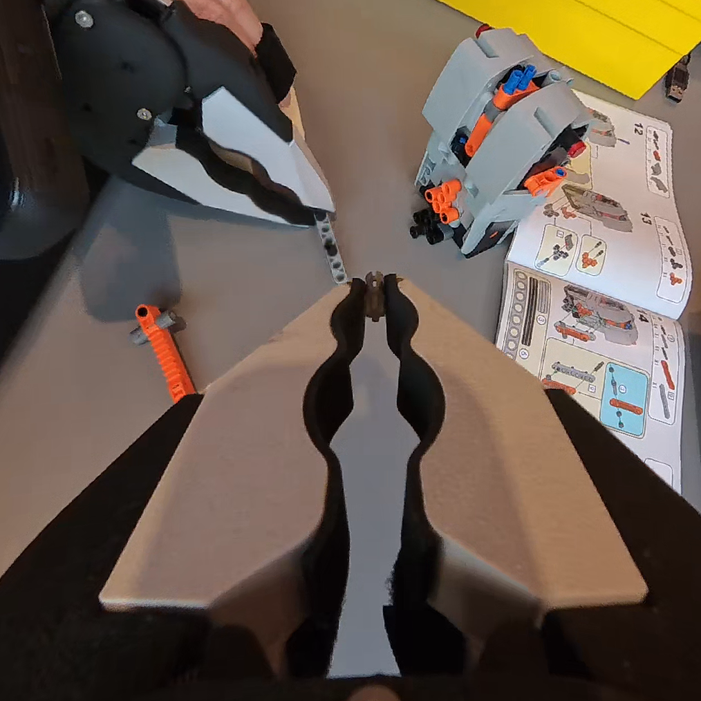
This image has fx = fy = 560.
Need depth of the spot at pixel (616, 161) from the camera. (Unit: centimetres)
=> 40.0
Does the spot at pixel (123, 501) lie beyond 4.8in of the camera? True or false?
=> False.
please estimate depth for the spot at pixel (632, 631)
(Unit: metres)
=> 0.060
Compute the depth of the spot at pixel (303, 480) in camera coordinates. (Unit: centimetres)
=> 8.0
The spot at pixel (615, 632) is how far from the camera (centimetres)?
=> 6.0
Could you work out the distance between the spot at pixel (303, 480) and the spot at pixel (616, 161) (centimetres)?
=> 41.4
